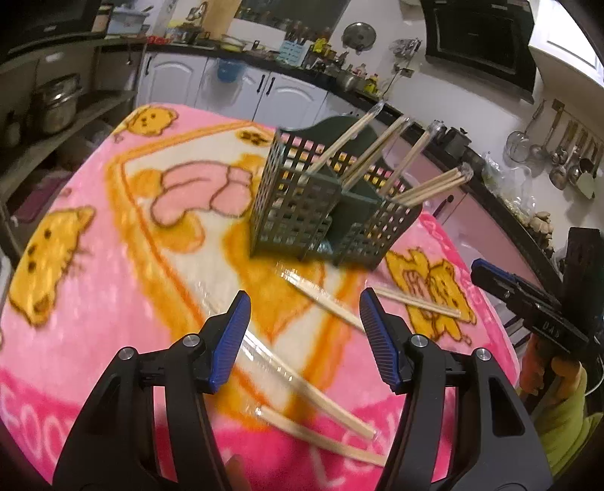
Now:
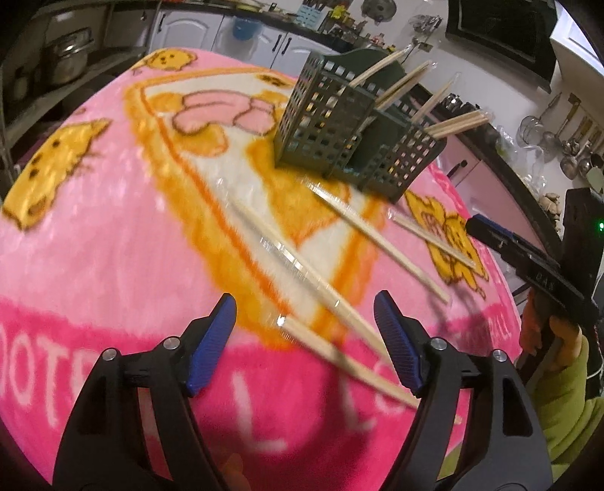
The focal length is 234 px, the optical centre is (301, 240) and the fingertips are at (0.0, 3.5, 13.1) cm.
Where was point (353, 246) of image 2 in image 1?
[326, 331]
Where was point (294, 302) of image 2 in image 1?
[269, 393]
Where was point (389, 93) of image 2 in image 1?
[361, 161]
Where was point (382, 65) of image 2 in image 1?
[351, 134]
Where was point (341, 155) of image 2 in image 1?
[313, 237]
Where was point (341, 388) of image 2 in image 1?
[312, 457]
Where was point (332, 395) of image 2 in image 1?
[304, 462]
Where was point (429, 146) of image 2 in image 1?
[405, 213]
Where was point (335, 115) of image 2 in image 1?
[307, 191]
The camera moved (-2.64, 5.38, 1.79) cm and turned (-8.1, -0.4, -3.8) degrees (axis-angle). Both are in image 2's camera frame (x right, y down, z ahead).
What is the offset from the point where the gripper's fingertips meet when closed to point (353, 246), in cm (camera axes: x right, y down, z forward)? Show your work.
Same point in image 1: (326, 331)
Lens distortion: too large to triangulate
Depth: about 20.7 cm
Right of the camera = (x - centre x) * depth / focal length = (353 - 301) * 20.7 / 234 = 4.6 cm
Down from the camera = (y - centre y) * depth / focal length = (246 - 240) * 20.7 / 234 = 0.5 cm
Offset = (right, down, depth) - fingertips = (4.6, 0.5, 20.7) - (0.0, 3.5, 13.1) = (4.6, -3.0, 7.6) cm
Between the fingers? no
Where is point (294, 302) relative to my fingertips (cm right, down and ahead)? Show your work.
Same point in image 1: (269, 393)
Lens distortion: too large to triangulate
Depth: about 14.9 cm
Right of the camera = (x - centre x) * depth / focal length = (294 - 301) * 14.9 / 234 = -0.4 cm
Down from the camera = (y - centre y) * depth / focal length = (302 - 240) * 14.9 / 234 = 3.9 cm
Offset = (right, down, depth) - fingertips = (-0.4, 3.9, 14.9) - (0.0, 3.5, 13.1) = (-0.4, 0.4, 1.8) cm
Between the fingers? no
